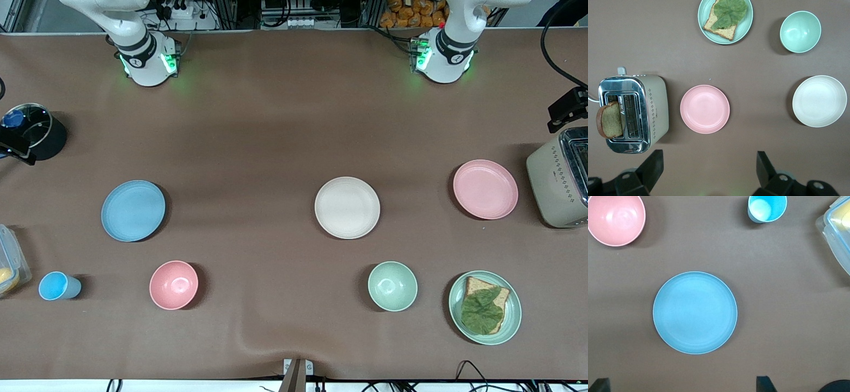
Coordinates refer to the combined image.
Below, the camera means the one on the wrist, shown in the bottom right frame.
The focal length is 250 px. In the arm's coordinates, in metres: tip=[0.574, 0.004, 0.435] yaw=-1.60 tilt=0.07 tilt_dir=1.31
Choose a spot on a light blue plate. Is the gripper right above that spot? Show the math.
Light blue plate: pixel (695, 312)
Going straight down, the gripper lands at: (707, 297)
Error right in the image ≈ -0.028 m
Error up in the image ≈ -0.037 m
Image right, in the arm's axes = (cos(yaw), sin(yaw)) = (cos(-1.60), sin(-1.60)) = (-0.029, -1.000)
Image up, in the arm's axes = (-sin(yaw), cos(yaw)) = (1.000, -0.029)
Move = error right * image right + error up * image up = -0.028 * (-0.029, -1.000) + (-0.037) * (1.000, -0.029) = (-0.036, 0.029) m
Goal = tip + move = (0.574, 0.004) + (-0.036, 0.029) = (0.538, 0.033) m
Length of the move = sqrt((-0.036)^2 + 0.029^2) = 0.046 m
Lined up (within 0.02 m)? 0.046 >= 0.02, so no
